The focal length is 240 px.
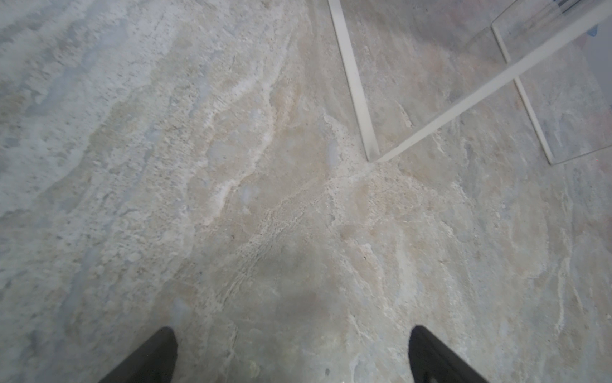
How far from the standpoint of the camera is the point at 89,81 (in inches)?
4.47

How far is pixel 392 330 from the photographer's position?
14.5cm

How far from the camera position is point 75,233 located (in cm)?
9.4

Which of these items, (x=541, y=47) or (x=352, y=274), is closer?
(x=541, y=47)

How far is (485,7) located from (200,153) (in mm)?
471

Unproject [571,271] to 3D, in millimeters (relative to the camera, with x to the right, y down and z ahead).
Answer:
(271, 77, 260)

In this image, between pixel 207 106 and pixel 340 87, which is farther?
pixel 340 87

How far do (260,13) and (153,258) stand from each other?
0.550ft

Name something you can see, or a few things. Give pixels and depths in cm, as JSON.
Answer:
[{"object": "worktop", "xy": [215, 166], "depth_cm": 12.8}]

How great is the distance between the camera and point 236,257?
119mm

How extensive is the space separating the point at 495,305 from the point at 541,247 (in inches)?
4.13

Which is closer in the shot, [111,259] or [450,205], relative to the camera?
[111,259]

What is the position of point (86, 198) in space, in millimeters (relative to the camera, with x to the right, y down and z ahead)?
(-95, 3, 99)

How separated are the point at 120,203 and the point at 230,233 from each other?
50 mm

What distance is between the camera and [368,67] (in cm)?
21.2

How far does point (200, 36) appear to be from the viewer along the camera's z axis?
0.487ft

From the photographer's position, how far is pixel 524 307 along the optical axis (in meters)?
0.208

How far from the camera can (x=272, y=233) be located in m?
0.131
